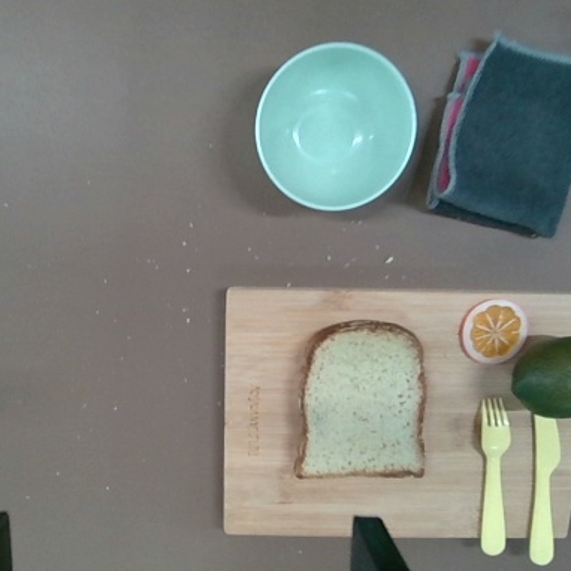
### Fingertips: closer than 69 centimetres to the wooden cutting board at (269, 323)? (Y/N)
Y

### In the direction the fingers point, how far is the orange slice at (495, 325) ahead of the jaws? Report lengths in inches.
13.2

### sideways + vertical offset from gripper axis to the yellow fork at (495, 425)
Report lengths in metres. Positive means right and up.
[+0.255, -0.075]

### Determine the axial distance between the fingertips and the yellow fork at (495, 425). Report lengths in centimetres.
33.9

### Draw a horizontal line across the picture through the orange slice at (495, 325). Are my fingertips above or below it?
below

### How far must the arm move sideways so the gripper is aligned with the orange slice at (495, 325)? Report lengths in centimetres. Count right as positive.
+24.7

